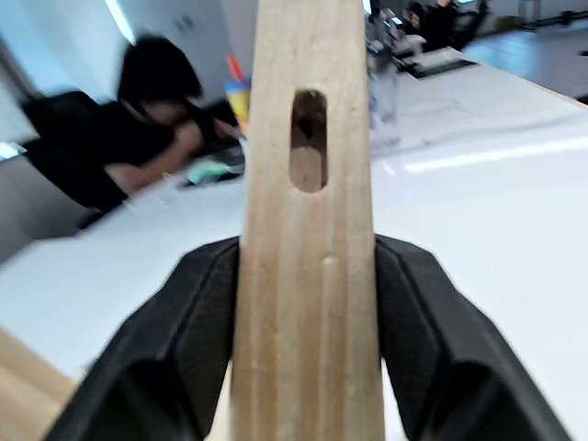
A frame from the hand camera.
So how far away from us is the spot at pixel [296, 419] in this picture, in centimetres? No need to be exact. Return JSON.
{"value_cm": 7}
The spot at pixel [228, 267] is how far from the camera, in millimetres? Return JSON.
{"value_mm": 77}
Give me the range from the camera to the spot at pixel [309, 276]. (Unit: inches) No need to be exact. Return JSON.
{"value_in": 3}
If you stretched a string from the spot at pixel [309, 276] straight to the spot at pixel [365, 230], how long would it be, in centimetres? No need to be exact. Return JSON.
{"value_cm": 2}
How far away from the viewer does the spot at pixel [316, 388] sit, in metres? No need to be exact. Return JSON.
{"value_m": 0.07}
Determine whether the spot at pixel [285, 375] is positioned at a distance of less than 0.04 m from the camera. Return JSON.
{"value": false}
